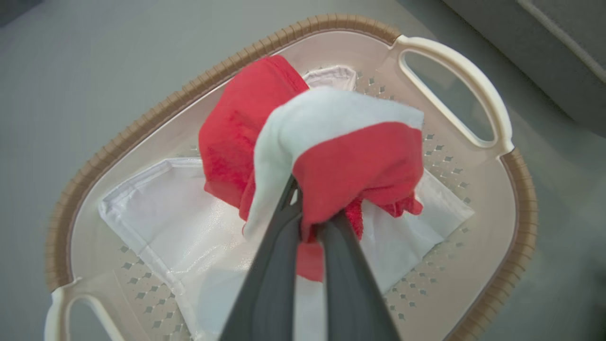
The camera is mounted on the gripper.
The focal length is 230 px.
Distance of the white liner sheet near x=165, y=209 from the lens? A rough figure will do.
Answer: Around 19 cm.
Looking at this photo, is pixel x=452, y=302 or pixel x=283, y=138 farther from where the picture was taken?
Answer: That's pixel x=452, y=302.
I'd like the distance from the camera to pixel x=560, y=247. A rough figure will do.
Answer: 29 cm.
How much distance separates the camera from pixel x=532, y=210? A rough figure will do.
Answer: Maybe 15 cm.
how far away is pixel x=152, y=167 from the camera in this shot
A rough figure will do.
Answer: I'd say 17 cm.
camera to pixel x=396, y=58 distance pls
A rough figure will do.
Answer: Around 18 cm.
What's the spatial distance between pixel x=452, y=302 and the white liner sheet near x=165, y=209? A rough figure will do.
Answer: Close to 23 cm.
